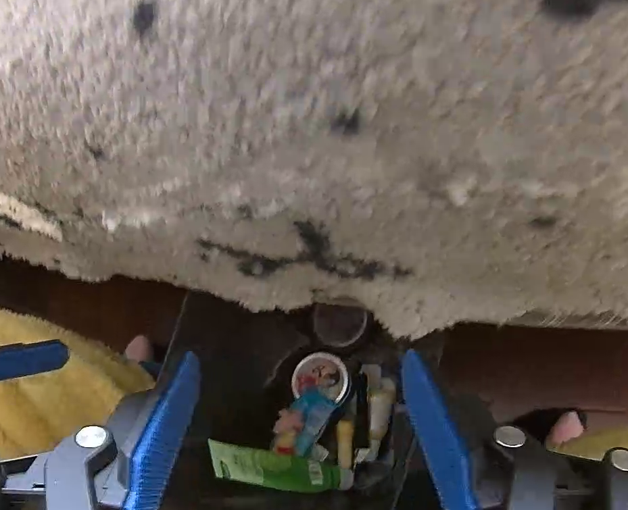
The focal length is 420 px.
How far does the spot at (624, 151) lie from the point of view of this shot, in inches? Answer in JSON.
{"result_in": 3.1}
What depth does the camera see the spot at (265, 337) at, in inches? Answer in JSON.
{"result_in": 19.4}
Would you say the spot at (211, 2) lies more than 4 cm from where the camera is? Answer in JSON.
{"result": true}
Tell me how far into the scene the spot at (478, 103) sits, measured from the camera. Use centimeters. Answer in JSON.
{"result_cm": 8.5}
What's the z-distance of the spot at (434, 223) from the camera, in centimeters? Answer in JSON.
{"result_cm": 12.8}
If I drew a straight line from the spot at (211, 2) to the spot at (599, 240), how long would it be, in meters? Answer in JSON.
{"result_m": 0.128}
